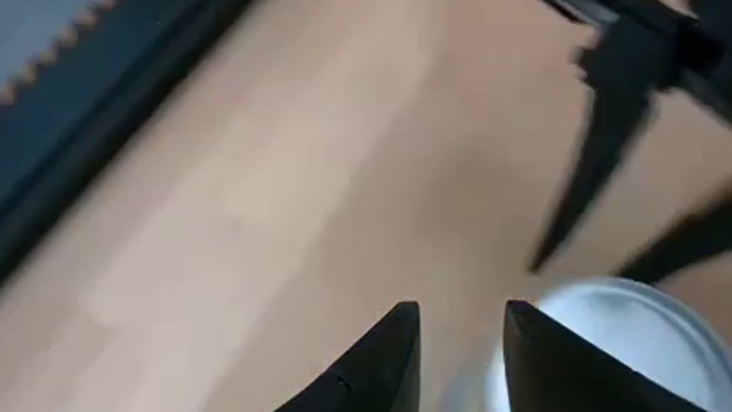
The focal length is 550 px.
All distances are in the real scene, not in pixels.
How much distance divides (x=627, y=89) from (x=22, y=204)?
239mm

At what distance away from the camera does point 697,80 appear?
0.528 ft

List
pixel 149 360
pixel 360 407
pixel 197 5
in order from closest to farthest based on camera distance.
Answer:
pixel 360 407, pixel 149 360, pixel 197 5

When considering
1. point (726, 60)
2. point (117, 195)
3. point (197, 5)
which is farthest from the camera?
point (197, 5)

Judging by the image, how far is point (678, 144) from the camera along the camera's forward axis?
0.273 meters

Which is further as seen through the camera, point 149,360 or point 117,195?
point 117,195

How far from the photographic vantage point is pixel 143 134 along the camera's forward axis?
0.273 metres

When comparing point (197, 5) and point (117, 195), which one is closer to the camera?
point (117, 195)

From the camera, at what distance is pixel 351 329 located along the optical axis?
0.776 feet

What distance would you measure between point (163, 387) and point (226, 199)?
0.281 ft

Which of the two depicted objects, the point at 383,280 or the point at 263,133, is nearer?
the point at 383,280

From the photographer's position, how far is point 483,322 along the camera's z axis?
237mm

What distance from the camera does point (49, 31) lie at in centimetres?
137.4

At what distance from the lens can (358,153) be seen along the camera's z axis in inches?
10.62

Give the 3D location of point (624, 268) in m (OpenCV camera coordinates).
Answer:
(0.092, 0.022, 0.187)

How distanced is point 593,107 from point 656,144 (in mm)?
126

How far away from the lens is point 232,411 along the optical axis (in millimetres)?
224

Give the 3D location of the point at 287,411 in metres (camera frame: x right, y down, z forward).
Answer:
(-0.009, 0.024, 0.064)

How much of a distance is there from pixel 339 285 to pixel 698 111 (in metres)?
0.211

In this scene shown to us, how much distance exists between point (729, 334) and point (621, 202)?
3.03 inches

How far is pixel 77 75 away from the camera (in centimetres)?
27.1

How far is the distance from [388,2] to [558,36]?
0.314 ft

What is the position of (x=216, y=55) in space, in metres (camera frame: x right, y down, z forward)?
(-0.076, -0.077, 0.291)
